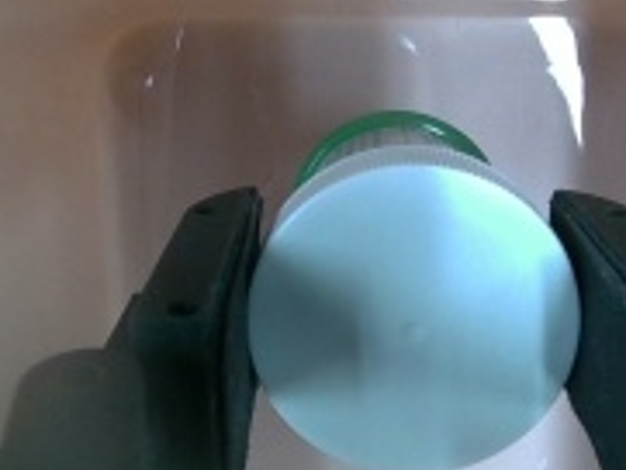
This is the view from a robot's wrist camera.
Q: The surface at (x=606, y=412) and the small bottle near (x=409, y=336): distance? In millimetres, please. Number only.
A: 23
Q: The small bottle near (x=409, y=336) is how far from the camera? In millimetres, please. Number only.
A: 89
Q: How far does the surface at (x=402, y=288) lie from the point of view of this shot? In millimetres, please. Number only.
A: 87
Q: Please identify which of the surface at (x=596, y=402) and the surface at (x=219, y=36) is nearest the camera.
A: surface at (x=596, y=402)
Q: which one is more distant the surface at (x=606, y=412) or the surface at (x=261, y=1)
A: surface at (x=261, y=1)
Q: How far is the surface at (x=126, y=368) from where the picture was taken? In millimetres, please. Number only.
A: 72
